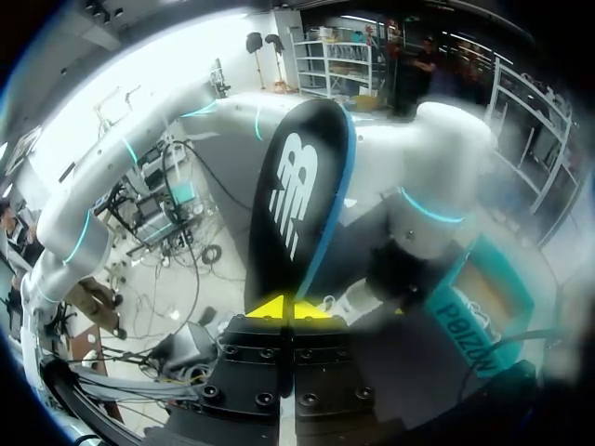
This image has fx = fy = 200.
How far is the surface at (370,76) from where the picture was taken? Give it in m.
2.44
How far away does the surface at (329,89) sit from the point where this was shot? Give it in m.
3.53
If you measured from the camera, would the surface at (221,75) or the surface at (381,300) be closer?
surface at (381,300)
